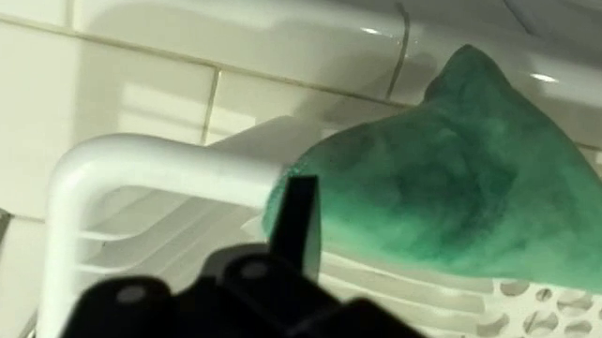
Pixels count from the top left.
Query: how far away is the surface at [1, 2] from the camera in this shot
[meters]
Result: 0.327m from the camera.
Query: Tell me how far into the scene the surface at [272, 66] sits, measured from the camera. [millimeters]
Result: I'd say 343mm.
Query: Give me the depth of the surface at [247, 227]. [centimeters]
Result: Its depth is about 36.6cm.
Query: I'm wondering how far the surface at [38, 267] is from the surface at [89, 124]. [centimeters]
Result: Somewhere around 10.0cm.
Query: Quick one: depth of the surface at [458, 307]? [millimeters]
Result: 410mm from the camera.
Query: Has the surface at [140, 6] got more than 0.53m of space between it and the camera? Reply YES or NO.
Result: NO
